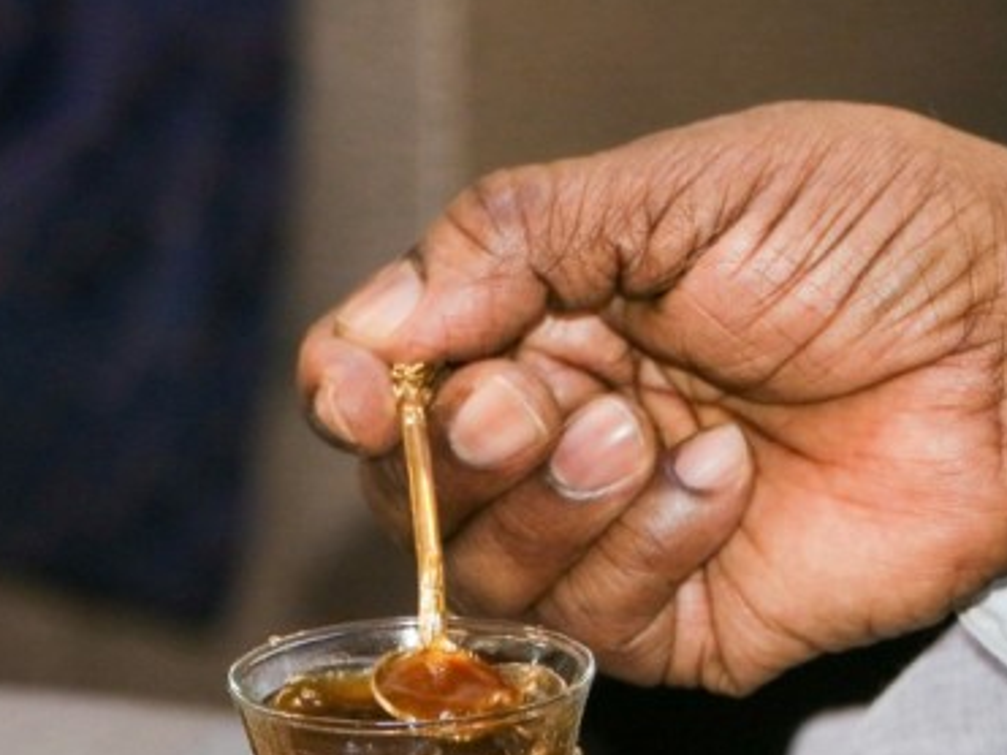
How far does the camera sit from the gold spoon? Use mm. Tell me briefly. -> 628 mm.
